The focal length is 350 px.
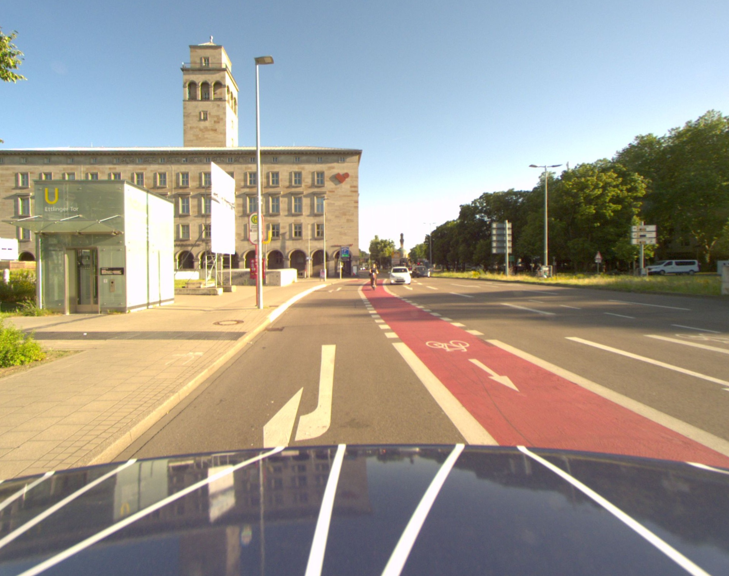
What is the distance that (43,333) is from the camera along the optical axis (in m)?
7.96

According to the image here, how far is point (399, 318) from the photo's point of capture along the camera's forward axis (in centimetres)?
1109

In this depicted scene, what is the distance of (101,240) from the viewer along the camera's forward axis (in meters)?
10.4

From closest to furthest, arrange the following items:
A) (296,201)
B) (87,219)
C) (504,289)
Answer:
(87,219)
(504,289)
(296,201)

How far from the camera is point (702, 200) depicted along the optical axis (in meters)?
64.5

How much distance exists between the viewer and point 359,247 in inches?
2192

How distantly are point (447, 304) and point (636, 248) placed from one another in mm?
33152

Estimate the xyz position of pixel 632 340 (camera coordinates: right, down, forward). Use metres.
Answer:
(5.42, 1.05, 7.58)

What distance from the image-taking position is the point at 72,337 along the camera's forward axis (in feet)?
24.9

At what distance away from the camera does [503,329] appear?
9.01 m

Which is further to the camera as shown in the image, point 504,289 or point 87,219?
point 504,289

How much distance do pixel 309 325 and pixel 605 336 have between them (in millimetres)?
7194

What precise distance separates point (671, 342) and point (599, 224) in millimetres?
63888

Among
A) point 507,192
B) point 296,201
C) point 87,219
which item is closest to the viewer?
point 87,219

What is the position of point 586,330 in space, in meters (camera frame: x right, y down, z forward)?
(5.20, 0.97, 8.72)

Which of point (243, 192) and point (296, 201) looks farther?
point (296, 201)

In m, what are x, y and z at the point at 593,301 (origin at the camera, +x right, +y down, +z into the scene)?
(8.86, 0.48, 14.33)

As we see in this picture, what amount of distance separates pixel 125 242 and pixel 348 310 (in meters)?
7.86

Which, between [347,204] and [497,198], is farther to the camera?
[497,198]

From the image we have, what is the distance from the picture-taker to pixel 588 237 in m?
52.9

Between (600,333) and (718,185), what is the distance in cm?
6338

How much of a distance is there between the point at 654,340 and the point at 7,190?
3032 inches

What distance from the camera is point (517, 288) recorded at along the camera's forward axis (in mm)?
21863
